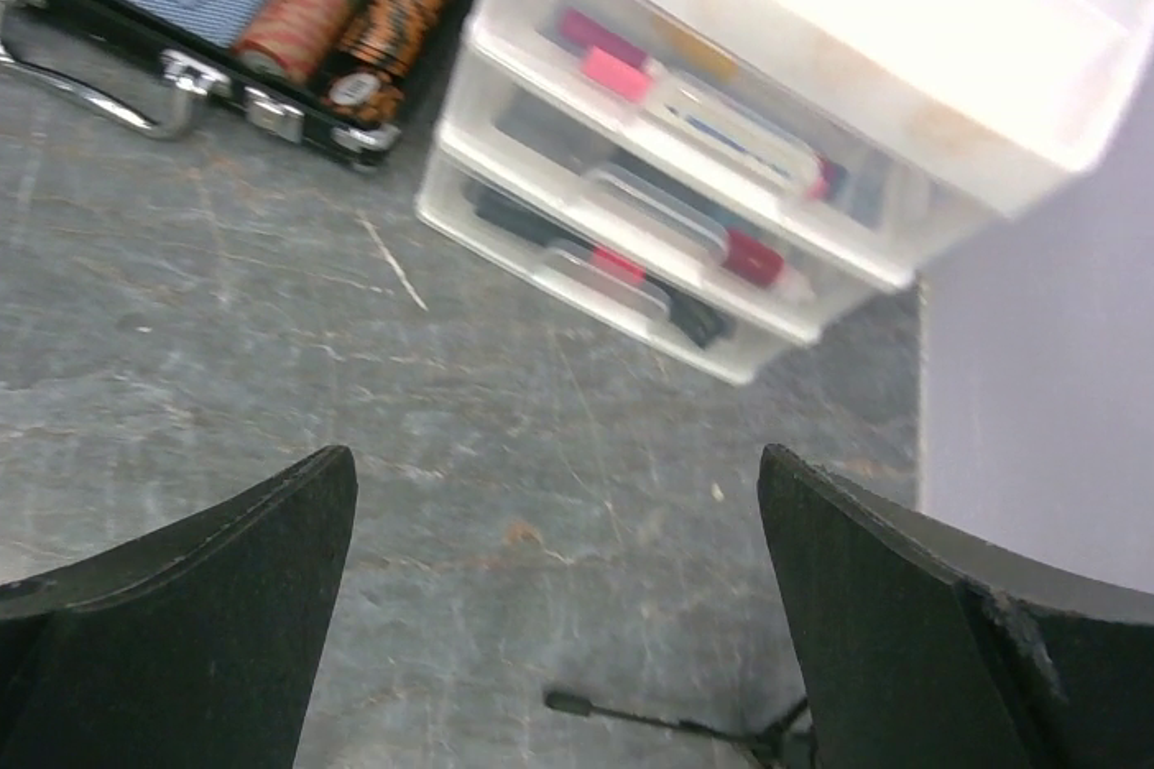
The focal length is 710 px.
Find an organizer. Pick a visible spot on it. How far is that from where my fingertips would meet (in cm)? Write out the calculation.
Where the fingertips would meet: at (556, 457), depth ≈ 15.0 cm
Organizer: at (559, 260), depth ≈ 40.3 cm
Ahead = object depth - fingertip depth = 40.3 - 15.0 = 25.3 cm
Right of the fingertips ≈ -0.1 cm
Down from the fingertips ≈ -8.3 cm
Total distance = sqrt(ahead^2 + right^2 + down^2) = sqrt(25.3^2 + (-0.1)^2 + (-8.3)^2) = 26.6 cm
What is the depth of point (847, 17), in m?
0.240
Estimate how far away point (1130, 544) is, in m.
0.375
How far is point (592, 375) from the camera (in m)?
0.421
